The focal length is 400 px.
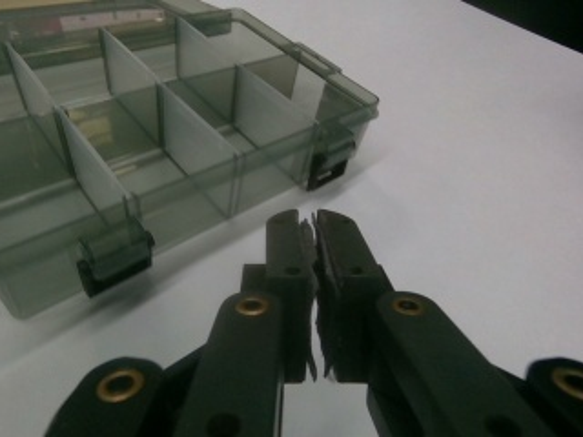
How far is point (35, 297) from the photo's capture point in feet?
0.441

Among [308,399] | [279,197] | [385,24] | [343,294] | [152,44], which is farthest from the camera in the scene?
[385,24]

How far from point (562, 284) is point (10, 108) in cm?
31.1

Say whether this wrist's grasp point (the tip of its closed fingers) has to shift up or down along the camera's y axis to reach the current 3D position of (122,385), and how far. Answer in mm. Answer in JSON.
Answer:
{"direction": "down", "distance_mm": 17}

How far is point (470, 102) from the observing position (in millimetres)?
330

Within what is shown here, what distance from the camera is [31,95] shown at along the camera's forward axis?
0.189 m

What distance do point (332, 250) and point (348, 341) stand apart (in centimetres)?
1.9

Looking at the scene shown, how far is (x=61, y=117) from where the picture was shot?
0.160 metres

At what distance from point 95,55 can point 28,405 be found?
0.603 ft

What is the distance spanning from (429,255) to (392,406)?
0.148 meters

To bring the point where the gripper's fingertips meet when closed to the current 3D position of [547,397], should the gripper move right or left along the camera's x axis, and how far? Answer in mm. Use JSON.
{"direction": "right", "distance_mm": 33}

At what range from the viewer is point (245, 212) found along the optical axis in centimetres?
19.9

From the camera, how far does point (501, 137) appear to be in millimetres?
302

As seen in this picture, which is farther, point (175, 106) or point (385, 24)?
point (385, 24)

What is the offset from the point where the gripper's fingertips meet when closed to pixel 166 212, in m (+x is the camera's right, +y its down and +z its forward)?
(-0.052, -0.010, 0.038)

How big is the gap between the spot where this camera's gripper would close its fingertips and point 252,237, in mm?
79

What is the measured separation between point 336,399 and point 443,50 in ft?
1.191

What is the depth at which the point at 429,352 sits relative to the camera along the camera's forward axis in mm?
61

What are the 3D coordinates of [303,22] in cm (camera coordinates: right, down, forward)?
(1.1, -18.5, 37.4)

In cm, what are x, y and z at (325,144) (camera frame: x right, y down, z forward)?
(1.6, -3.6, 19.7)

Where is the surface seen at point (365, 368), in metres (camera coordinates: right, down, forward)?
(0.015, 0.030, 0.080)

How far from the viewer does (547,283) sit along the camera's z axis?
21.1 centimetres

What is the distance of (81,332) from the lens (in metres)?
0.142

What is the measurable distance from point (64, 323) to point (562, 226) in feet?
0.887

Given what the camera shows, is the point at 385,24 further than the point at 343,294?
Yes

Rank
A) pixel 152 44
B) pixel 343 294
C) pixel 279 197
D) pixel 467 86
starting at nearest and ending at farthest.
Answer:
pixel 343 294
pixel 279 197
pixel 152 44
pixel 467 86

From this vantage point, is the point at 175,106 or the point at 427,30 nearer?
the point at 175,106
